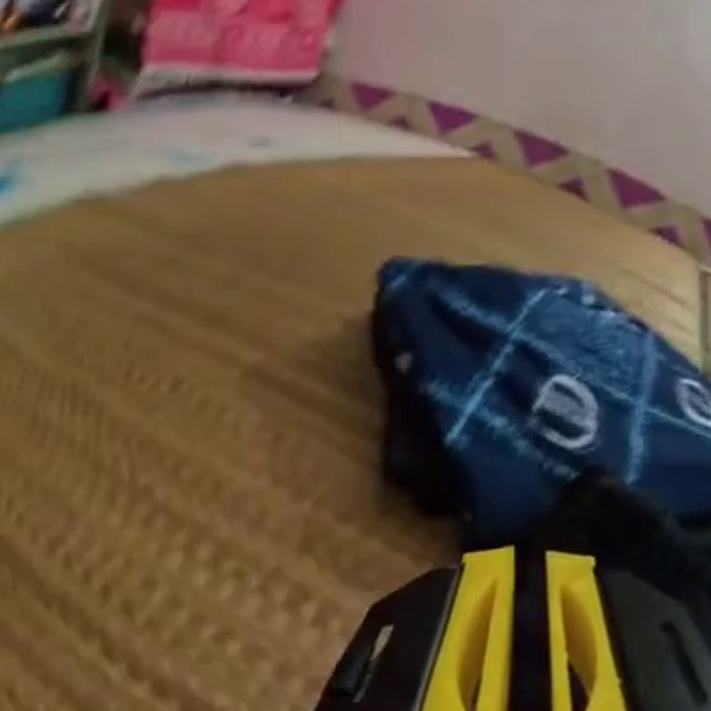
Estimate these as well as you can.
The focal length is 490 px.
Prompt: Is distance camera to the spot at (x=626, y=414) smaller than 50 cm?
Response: yes

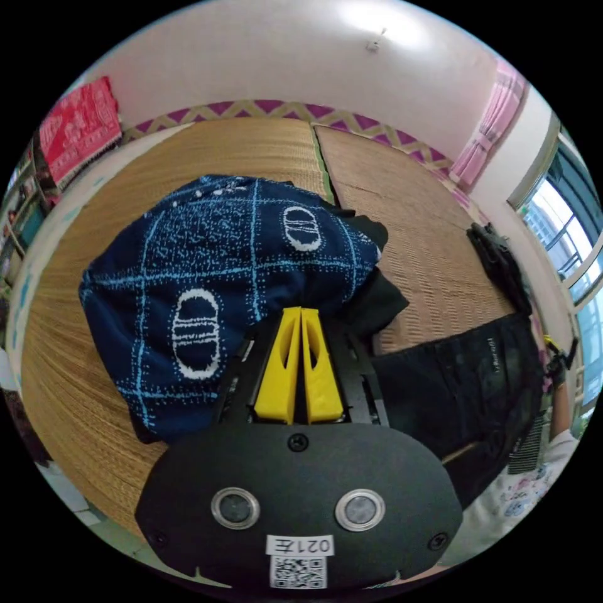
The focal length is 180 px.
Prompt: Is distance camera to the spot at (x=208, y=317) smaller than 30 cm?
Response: yes

